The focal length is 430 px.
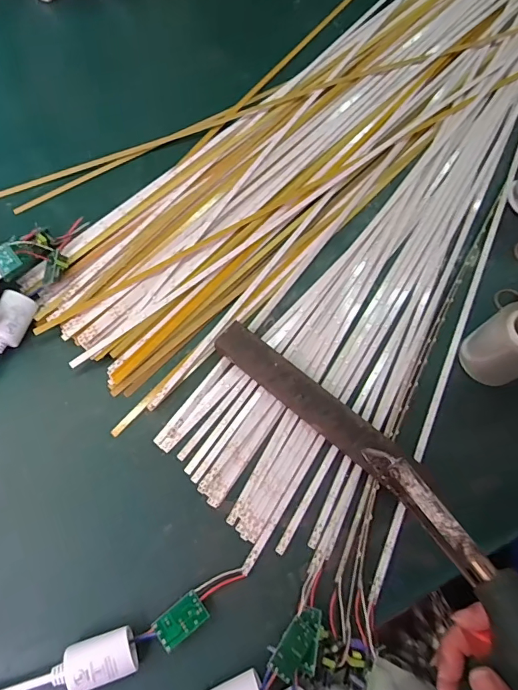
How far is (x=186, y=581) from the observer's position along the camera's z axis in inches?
12.65

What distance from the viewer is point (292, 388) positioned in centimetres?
37.3

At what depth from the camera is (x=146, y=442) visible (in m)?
0.356

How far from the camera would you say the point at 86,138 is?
0.505 m

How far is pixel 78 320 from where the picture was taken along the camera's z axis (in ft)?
1.254

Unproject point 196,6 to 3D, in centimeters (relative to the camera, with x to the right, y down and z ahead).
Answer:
(-8.9, -47.6, 61.5)

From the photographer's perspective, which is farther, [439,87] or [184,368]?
[439,87]

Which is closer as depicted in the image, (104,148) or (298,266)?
(298,266)

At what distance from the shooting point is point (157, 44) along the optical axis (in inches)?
23.34

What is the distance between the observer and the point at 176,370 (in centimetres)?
38.0

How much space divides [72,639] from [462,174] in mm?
583

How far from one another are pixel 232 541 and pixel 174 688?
10.1cm

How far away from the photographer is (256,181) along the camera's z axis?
46.9cm

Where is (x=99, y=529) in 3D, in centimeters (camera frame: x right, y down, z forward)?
(-12.5, 14.4, 32.7)

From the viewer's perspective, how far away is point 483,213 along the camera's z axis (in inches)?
19.38

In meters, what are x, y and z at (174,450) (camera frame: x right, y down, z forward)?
(-0.071, 0.088, 0.357)

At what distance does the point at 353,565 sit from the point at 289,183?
0.377 metres

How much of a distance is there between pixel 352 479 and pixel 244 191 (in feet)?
0.997

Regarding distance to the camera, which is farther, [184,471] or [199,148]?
[199,148]

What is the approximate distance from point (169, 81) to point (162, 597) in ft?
1.940

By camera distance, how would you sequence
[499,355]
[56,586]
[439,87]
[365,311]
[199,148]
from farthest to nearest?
[439,87] → [199,148] → [365,311] → [499,355] → [56,586]

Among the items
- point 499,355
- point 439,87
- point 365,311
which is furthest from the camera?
point 439,87

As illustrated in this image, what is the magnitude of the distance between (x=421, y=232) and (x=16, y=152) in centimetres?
45.5
